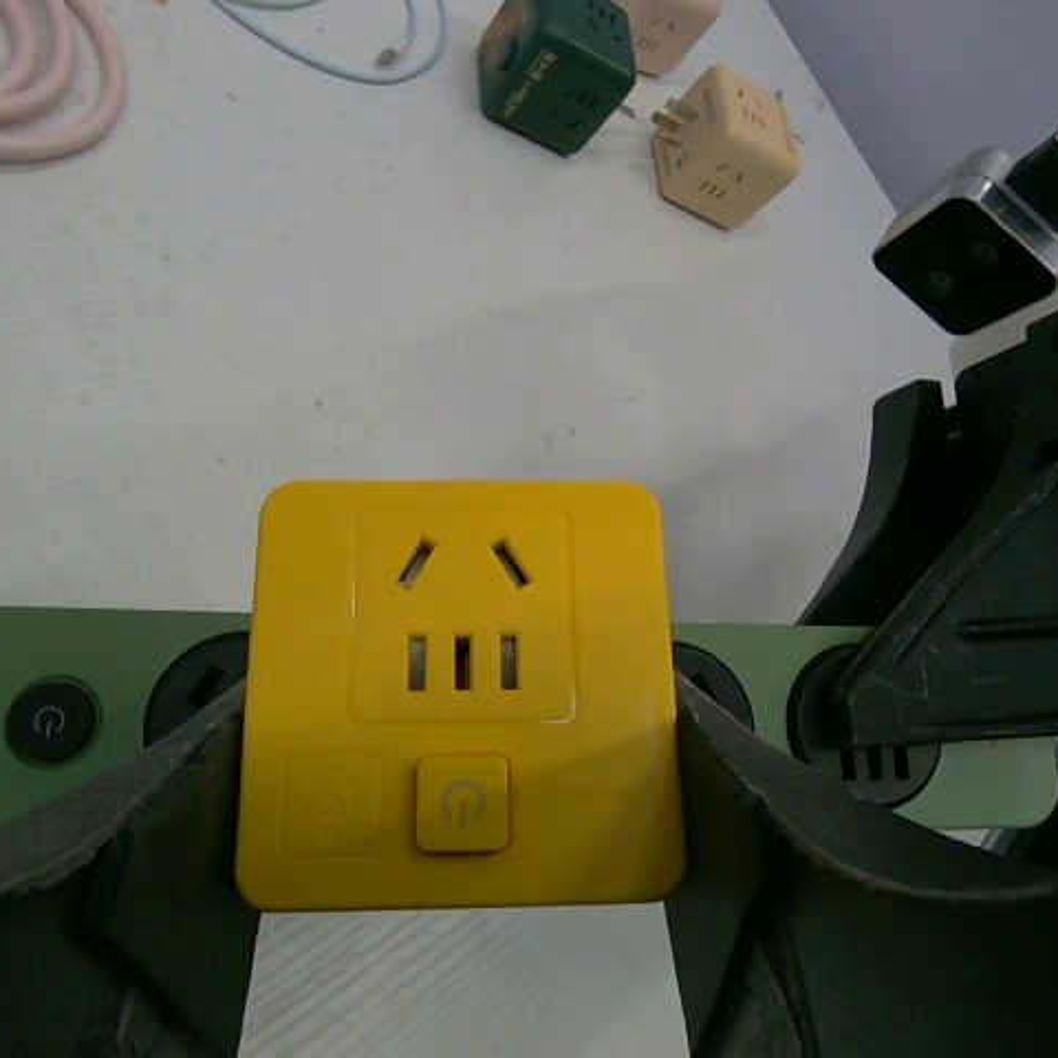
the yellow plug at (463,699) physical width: 5.7 cm.
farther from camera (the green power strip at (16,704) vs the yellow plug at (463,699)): The green power strip.
